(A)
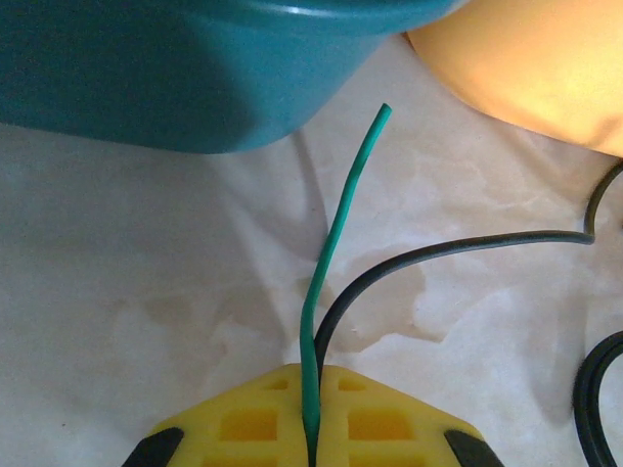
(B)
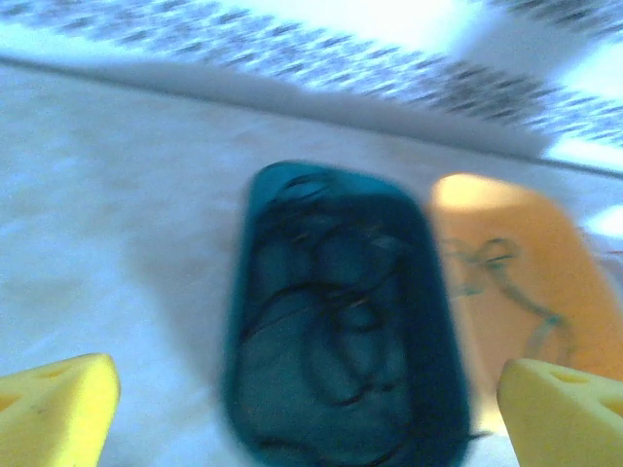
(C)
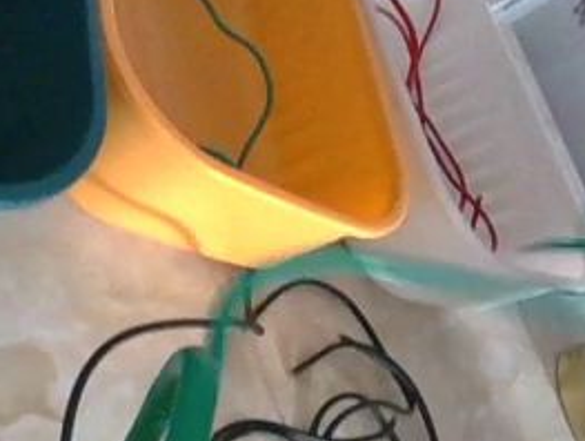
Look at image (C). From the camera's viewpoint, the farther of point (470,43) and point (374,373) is point (470,43).
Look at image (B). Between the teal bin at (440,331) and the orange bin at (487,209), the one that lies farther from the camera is the orange bin.
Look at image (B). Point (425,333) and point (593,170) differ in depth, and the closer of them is point (425,333).
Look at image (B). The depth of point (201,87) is forty-seven centimetres.
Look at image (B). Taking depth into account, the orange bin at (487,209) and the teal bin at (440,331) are twenty centimetres apart.
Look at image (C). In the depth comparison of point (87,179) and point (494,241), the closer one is point (87,179).
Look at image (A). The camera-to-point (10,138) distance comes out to nine centimetres.
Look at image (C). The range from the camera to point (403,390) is forty-two centimetres.
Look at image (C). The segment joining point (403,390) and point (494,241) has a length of fourteen centimetres.
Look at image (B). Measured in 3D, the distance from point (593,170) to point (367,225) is forty-seven centimetres.
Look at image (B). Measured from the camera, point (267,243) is thirty-six centimetres away.
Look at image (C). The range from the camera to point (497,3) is eighty-six centimetres.
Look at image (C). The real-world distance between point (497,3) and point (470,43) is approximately thirty centimetres.
